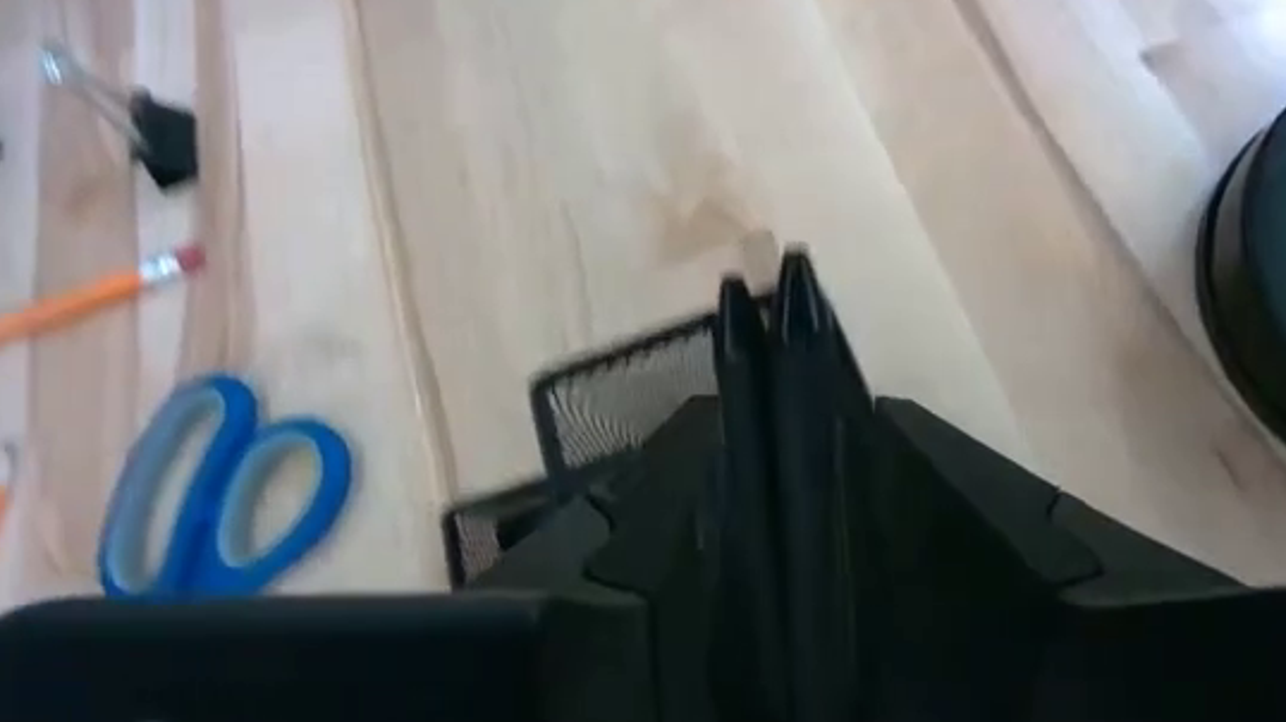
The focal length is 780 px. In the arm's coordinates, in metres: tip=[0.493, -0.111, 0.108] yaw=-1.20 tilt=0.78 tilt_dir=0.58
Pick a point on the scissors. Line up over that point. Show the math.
Scissors: pixel (211, 567)
Going straight down, the gripper lands at: (861, 533)
Gap right in the image ~ -0.188 m
Gap up in the image ~ -0.009 m
Image right, in the arm's axes = (cos(yaw), sin(yaw)) = (cos(-1.20), sin(-1.20)) = (0.362, -0.932)
Image up, in the arm's axes = (-sin(yaw), cos(yaw)) = (0.932, 0.362)
Move = gap right * image right + gap up * image up = -0.188 * (0.362, -0.932) + (-0.009) * (0.932, 0.362) = (-0.076, 0.172) m
New position = tip + move = (0.493, -0.111) + (-0.076, 0.172) = (0.417, 0.061) m
Length of the move = sqrt((-0.076)**2 + 0.172**2) = 0.188 m
Lined up before moving (within 0.02 m)? 0.188 >= 0.02, so no
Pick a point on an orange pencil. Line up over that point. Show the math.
Orange pencil: pixel (163, 268)
Going straight down, the gripper lands at: (861, 533)
Gap right in the image ~ -0.243 m
Gap up in the image ~ 0.095 m
Image right, in the arm's axes = (cos(yaw), sin(yaw)) = (cos(-1.20), sin(-1.20)) = (0.362, -0.932)
Image up, in the arm's axes = (-sin(yaw), cos(yaw)) = (0.932, 0.362)
Move = gap right * image right + gap up * image up = -0.243 * (0.362, -0.932) + 0.095 * (0.932, 0.362) = (0.001, 0.261) m
New position = tip + move = (0.493, -0.111) + (0.001, 0.261) = (0.494, 0.150) m
Length of the move = sqrt(0.001**2 + 0.261**2) = 0.261 m
Lined up before moving (within 0.02 m)? 0.261 >= 0.02, so no
